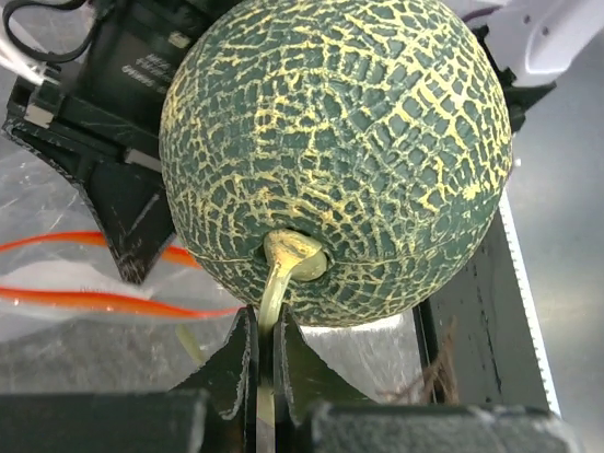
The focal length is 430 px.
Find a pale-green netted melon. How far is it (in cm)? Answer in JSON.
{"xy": [344, 123], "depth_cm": 10.7}
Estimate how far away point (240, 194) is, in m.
0.12
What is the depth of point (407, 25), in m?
0.11
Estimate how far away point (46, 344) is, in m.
0.35
